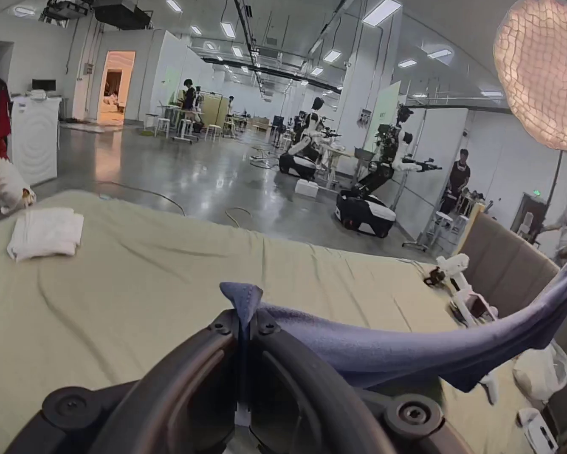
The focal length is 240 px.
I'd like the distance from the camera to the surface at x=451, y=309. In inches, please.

The depth is 30.8 inches.

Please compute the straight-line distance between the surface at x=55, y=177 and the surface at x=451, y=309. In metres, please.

3.171 metres or so.

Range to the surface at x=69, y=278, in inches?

Roughly 15.9 inches.

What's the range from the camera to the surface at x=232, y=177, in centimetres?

Somewhere near 329.1 centimetres.

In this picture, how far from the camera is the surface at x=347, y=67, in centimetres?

I'd estimate 515.6 centimetres.

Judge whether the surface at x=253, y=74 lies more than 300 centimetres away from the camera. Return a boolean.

true

